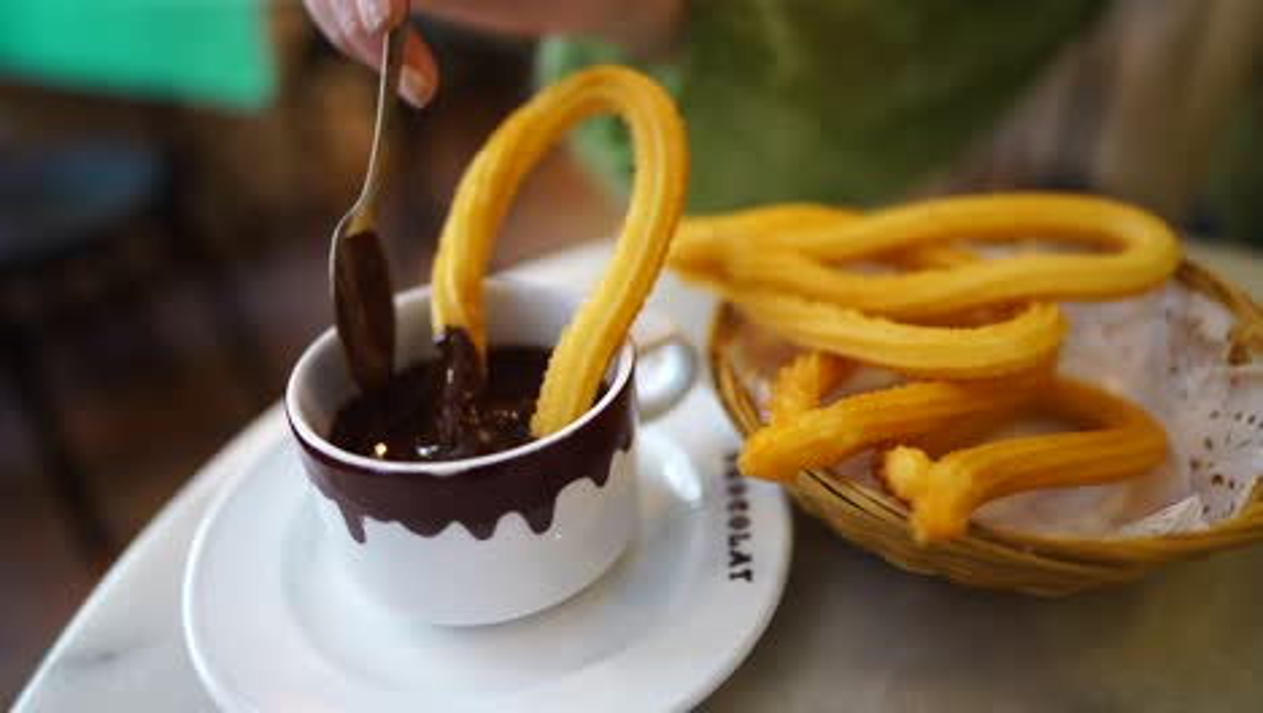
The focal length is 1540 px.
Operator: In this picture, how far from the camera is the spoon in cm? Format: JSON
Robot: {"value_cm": 41.4}
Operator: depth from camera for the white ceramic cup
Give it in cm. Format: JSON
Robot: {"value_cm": 36.3}
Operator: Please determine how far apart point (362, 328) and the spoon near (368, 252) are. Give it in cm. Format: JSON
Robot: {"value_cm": 2.0}
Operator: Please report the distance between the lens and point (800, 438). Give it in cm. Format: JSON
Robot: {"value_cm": 37.3}
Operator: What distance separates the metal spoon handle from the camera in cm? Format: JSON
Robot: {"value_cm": 40.0}
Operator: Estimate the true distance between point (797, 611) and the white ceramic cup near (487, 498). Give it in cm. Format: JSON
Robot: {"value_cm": 9.8}
